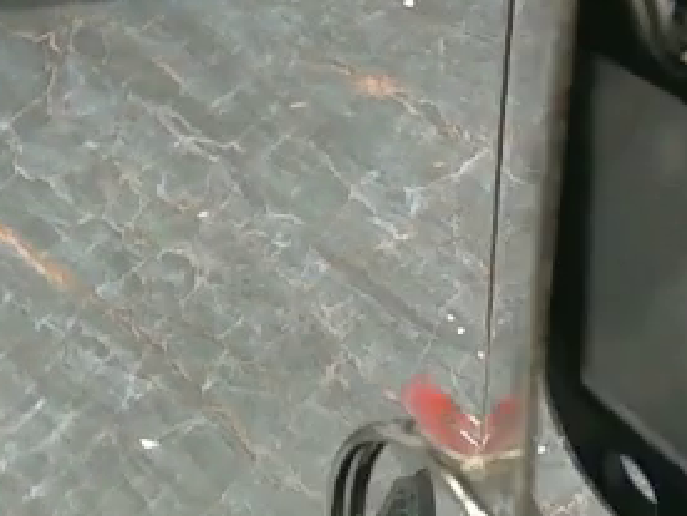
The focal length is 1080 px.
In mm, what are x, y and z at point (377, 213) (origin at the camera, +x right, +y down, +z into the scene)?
(16, -19, 476)

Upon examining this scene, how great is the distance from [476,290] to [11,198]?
0.658 feet

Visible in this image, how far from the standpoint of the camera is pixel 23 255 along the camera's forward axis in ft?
1.524

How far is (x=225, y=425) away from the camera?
1.385 feet

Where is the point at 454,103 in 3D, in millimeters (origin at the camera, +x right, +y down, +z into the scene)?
(53, -71, 509)

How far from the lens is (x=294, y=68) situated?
52.0 cm

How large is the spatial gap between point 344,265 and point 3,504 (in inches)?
6.42

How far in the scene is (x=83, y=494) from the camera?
1.337 feet

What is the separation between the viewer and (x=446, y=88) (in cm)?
51.4

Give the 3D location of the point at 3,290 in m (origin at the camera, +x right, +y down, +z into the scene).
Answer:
(-0.135, 0.014, 0.455)

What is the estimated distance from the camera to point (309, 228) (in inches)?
18.57

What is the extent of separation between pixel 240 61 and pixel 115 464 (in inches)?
8.03

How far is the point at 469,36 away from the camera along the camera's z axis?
1.745 ft

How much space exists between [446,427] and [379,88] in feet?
0.576

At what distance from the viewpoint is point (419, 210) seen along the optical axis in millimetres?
476

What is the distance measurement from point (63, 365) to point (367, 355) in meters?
0.119

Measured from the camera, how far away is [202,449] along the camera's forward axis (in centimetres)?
41.7
